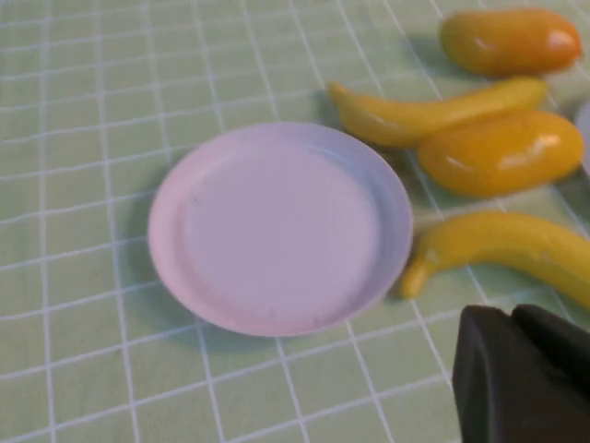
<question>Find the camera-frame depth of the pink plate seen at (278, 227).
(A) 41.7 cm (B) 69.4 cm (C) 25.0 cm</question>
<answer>(A)</answer>
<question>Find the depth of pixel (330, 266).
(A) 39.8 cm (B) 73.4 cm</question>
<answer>(A)</answer>
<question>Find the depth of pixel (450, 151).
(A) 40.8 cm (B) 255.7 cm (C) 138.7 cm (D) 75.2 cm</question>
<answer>(A)</answer>
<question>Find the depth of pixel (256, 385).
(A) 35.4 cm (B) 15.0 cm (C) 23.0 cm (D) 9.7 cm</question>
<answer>(A)</answer>
